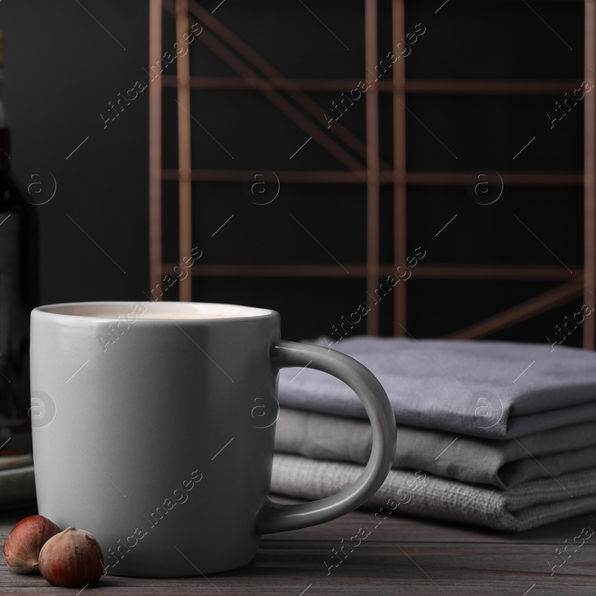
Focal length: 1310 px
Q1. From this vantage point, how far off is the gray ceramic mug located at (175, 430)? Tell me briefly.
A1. Somewhere near 45.6 cm.

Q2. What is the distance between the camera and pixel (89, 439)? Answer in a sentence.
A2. It's about 46.2 cm away.

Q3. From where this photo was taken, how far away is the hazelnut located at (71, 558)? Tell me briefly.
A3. Somewhere near 44.6 cm.

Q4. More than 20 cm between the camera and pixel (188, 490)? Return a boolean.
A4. true

